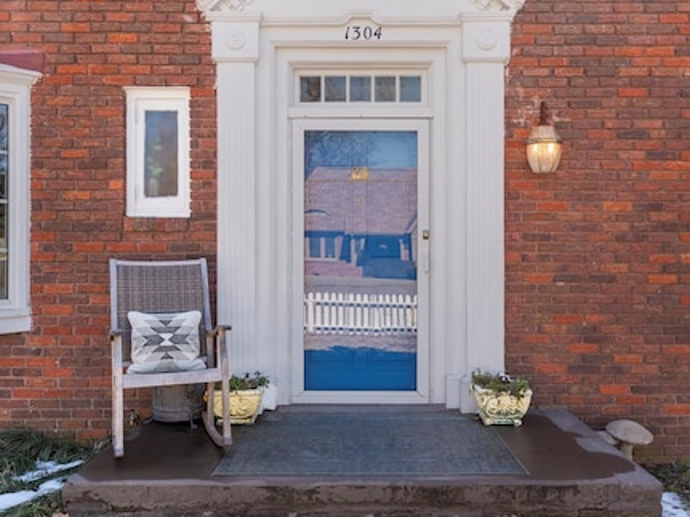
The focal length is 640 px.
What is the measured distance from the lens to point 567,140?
4485 millimetres

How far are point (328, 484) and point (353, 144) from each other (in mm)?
2452

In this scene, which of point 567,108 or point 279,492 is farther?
point 567,108

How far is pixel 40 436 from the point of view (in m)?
4.54

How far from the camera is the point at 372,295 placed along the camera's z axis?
15.6 ft

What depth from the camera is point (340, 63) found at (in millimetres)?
4650

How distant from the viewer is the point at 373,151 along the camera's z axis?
471cm

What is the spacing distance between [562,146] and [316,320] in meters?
2.17

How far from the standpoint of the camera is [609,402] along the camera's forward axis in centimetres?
451

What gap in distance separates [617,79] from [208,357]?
3.40 m

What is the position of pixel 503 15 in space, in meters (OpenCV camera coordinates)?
(1.11, -1.70, 4.45)

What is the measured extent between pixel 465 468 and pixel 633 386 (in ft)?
5.65

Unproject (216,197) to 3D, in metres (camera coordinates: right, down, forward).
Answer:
(-0.90, -0.43, 4.54)

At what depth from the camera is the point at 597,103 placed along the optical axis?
447 centimetres

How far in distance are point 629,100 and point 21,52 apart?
429cm

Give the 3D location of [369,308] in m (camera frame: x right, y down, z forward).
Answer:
(0.18, 0.37, 4.75)

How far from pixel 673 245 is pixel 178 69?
3.70 meters

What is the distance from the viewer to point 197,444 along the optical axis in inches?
154

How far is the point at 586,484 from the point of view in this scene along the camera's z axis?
10.7 feet

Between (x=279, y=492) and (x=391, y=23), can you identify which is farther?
(x=391, y=23)

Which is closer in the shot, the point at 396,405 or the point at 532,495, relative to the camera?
the point at 532,495
